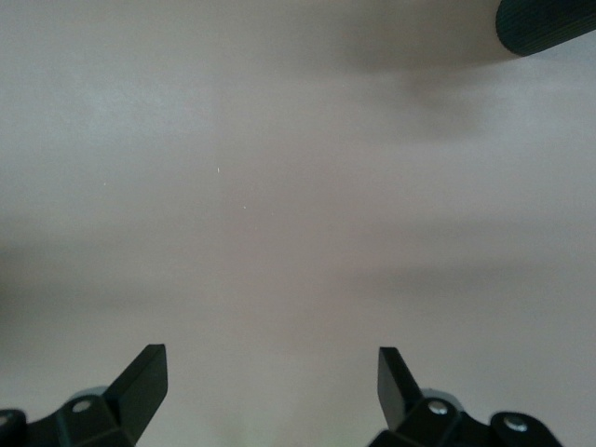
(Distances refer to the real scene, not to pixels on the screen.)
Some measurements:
The distance of the spot at <244, 83> from the spot at <530, 41> is about 381 mm.
The camera sees the spot at <48, 58> at a depth of 503 mm.
From where the picture was taken, the spot at <287, 264> is about 566 mm away.
The spot at <244, 83> has a depth from the camera of 512 mm.
